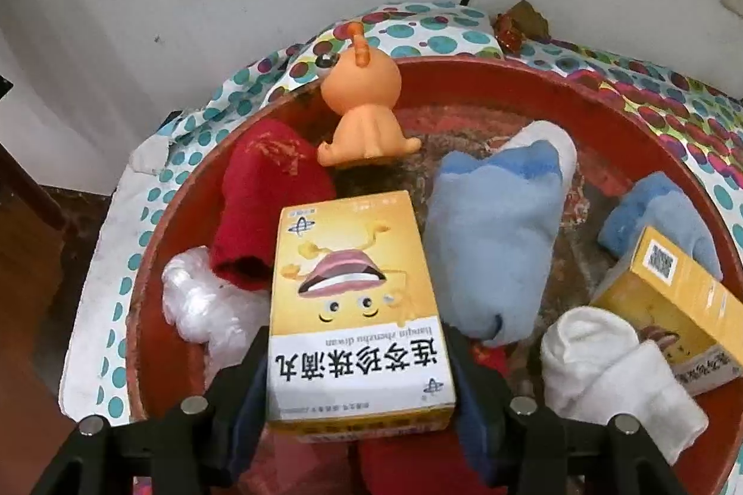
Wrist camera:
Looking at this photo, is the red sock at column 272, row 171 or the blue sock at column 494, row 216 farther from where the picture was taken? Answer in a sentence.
For the red sock at column 272, row 171 versus the blue sock at column 494, row 216, the deeper object is the red sock.
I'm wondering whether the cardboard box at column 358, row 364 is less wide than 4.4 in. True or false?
True
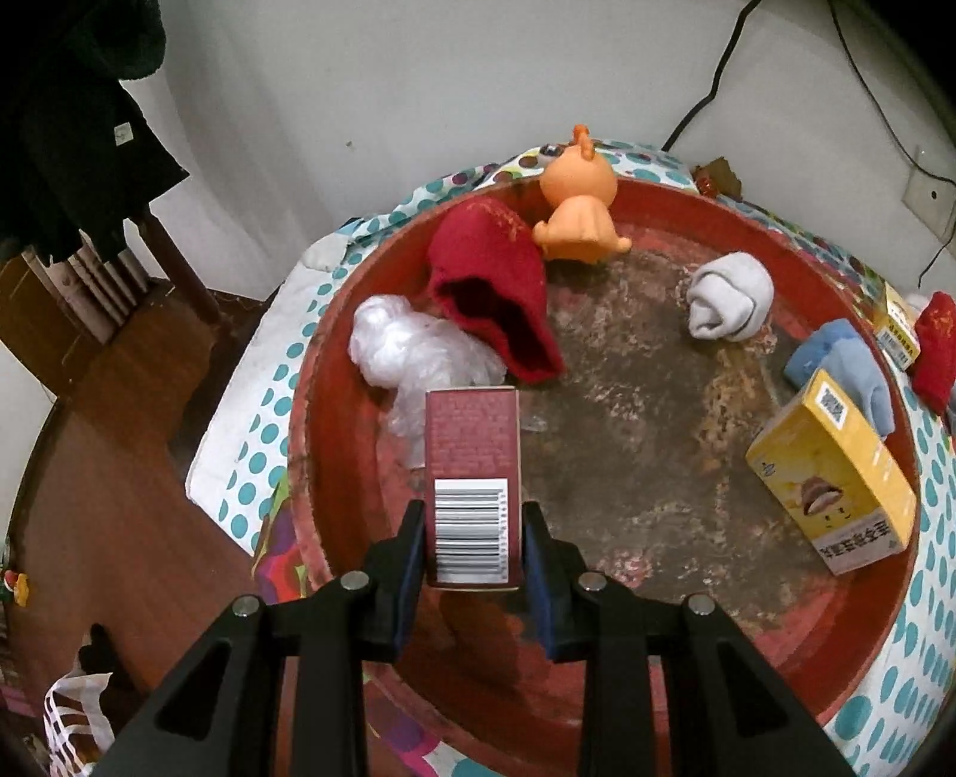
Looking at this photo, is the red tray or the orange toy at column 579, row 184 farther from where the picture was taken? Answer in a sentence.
For the red tray versus the orange toy at column 579, row 184, the deeper object is the orange toy.
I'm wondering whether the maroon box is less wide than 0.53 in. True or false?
False
